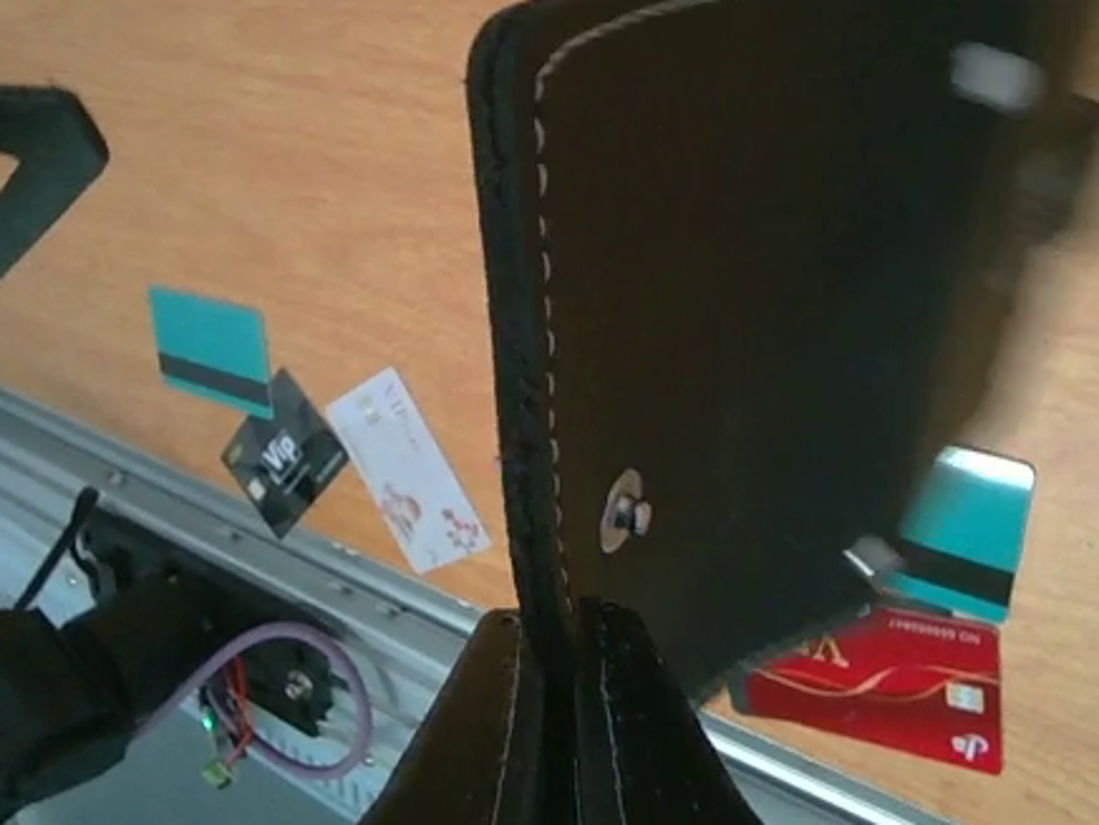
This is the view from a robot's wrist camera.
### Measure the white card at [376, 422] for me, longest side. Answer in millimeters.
84 mm or so.

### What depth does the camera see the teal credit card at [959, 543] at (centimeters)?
Roughly 29.3 cm from the viewpoint.

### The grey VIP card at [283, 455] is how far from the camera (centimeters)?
Somewhere near 47.1 cm.

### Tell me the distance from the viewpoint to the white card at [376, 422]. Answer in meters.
It's about 0.426 m away.

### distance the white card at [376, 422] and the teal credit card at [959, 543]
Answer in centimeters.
It's about 23.8 cm.

